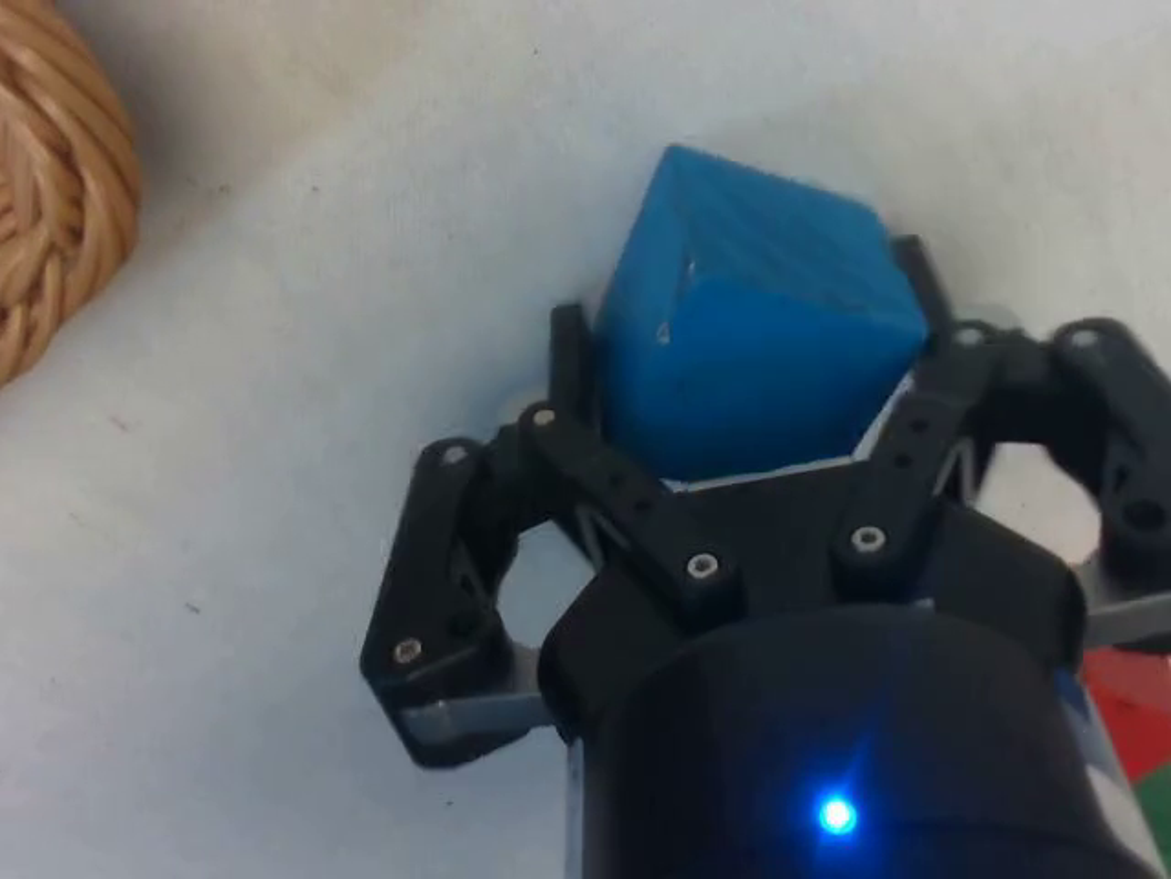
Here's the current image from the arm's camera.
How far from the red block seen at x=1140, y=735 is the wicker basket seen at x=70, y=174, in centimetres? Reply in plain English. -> Straight-line distance, the wicker basket seen at x=70, y=174 to the red block seen at x=1140, y=735: 28.8 cm.
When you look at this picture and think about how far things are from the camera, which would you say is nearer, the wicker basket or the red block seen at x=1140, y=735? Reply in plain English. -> In this photo, of the wicker basket and the red block seen at x=1140, y=735, the one closer to the camera is the wicker basket.
